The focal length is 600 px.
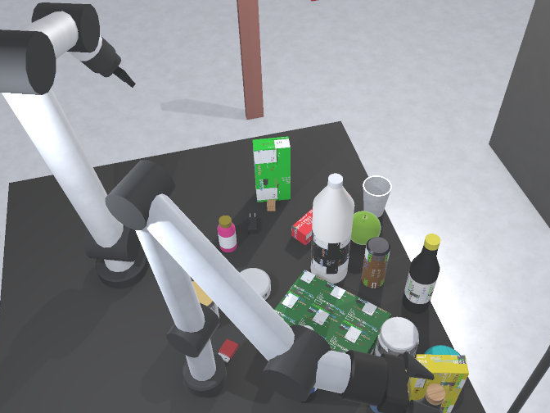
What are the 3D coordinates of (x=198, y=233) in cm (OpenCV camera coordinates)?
(-10.9, 3.8, 85.5)

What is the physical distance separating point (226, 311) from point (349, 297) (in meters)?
0.54

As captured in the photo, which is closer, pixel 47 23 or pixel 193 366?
pixel 47 23

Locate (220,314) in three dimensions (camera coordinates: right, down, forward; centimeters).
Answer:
(-12.5, 24.7, 137.5)

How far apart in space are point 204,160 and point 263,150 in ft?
1.01

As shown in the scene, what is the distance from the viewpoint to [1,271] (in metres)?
2.36

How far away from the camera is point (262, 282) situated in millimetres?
1390

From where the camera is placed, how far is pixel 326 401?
48.51 inches

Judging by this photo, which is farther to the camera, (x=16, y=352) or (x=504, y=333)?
(x=504, y=333)

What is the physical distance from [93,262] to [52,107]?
1.960ft

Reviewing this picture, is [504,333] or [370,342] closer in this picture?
[370,342]

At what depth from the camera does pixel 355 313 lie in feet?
4.26

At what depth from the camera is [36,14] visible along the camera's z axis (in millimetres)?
1158

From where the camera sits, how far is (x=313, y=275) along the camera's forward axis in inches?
53.83

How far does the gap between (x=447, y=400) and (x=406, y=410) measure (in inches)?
14.44

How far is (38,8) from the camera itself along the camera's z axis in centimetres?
116.2

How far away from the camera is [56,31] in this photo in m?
1.03
